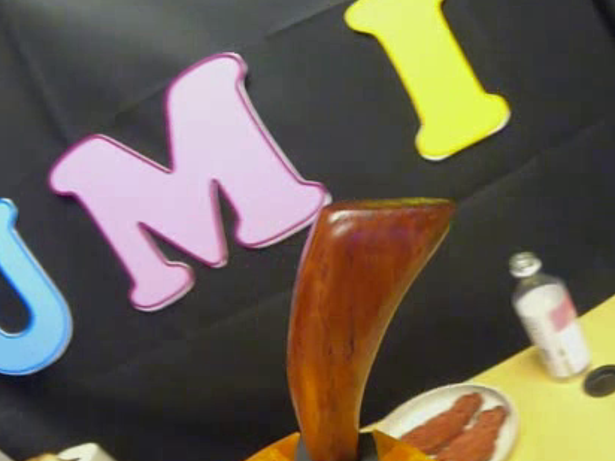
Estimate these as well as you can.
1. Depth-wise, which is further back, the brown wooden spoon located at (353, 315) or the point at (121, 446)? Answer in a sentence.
The point at (121, 446) is further away.
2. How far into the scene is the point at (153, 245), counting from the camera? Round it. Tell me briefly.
Somewhere near 27 in.
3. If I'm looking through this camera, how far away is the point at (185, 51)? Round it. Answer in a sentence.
That's 25 in.
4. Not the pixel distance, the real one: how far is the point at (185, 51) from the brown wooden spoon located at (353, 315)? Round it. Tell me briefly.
approx 26 in
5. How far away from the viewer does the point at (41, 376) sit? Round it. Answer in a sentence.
The point at (41, 376) sits about 28 in away.
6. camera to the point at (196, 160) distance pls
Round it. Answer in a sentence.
That's 26 in.
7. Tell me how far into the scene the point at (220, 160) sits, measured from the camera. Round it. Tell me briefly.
Roughly 26 in.
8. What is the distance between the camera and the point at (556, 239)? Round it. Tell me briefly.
Approximately 27 in.
